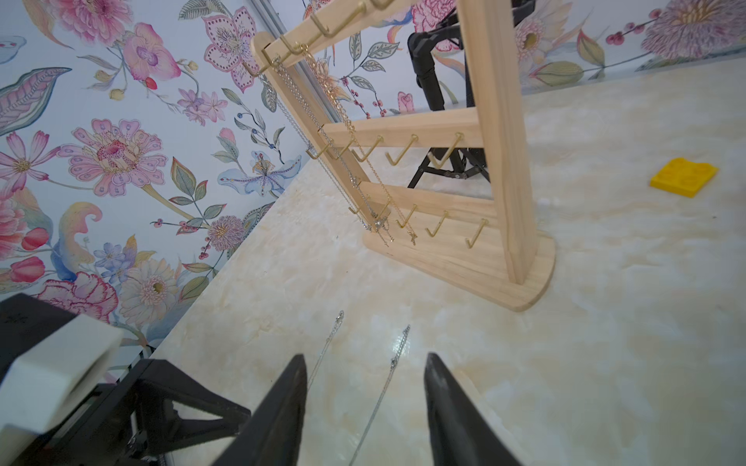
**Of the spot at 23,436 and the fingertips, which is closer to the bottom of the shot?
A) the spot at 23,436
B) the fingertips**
A

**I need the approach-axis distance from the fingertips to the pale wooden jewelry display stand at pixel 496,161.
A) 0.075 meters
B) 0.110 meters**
B

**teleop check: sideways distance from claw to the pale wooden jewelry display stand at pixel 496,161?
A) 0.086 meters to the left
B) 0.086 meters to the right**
B

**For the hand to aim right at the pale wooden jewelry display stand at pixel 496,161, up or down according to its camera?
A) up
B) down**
A

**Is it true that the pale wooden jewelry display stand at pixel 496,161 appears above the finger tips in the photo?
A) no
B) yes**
B

